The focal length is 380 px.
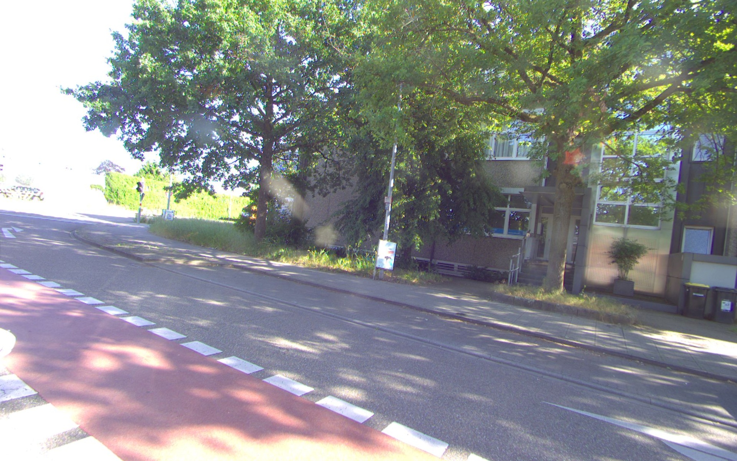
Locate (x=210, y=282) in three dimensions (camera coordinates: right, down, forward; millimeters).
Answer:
(-3945, 992, 9327)

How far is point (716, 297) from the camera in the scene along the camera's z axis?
11896 millimetres

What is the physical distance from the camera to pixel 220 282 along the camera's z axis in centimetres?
935

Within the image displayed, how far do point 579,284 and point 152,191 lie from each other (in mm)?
69814

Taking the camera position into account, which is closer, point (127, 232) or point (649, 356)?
point (649, 356)

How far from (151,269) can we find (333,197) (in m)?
15.0

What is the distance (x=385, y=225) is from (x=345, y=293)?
331 centimetres

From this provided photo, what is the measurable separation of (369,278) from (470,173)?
5827 millimetres

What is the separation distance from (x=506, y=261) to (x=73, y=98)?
18.8m

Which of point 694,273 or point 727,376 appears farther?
point 694,273

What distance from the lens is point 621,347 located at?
6.99 meters

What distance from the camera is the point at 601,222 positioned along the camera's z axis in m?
18.2

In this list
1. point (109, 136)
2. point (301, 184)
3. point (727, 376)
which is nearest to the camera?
point (727, 376)

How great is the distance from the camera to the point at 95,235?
53.0 feet

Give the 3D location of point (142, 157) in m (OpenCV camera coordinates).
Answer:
(-10.49, -3.70, 17.43)

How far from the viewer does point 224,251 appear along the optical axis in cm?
1541

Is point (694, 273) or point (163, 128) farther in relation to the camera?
point (163, 128)

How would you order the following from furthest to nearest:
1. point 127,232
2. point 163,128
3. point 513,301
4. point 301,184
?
point 301,184
point 127,232
point 163,128
point 513,301

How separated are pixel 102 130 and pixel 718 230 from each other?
930 inches

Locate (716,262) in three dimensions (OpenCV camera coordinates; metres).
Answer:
(11.09, 0.68, 12.12)

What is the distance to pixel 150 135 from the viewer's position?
1581cm

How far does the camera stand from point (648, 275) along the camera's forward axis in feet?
51.4

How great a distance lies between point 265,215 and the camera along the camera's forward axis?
54.4ft
